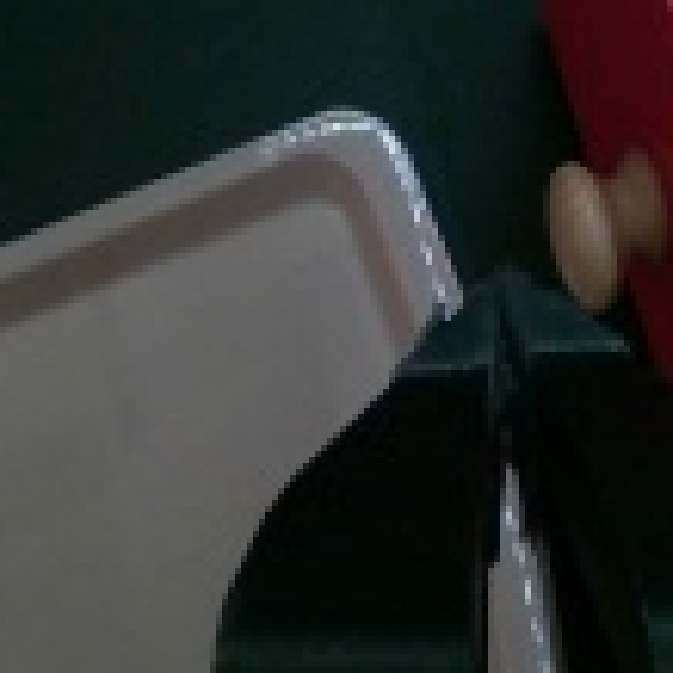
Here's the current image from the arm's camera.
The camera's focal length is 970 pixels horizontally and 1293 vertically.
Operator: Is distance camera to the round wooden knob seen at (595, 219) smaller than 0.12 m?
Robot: No.
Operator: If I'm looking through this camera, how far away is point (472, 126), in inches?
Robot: 9.1 in.
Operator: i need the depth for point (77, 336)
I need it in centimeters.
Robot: 23.6 cm.
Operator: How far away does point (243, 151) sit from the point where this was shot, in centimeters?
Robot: 23.0 cm.
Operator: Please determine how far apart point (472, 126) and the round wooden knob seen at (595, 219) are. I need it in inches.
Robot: 2.1 in.
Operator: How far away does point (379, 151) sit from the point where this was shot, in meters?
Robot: 0.228 m.
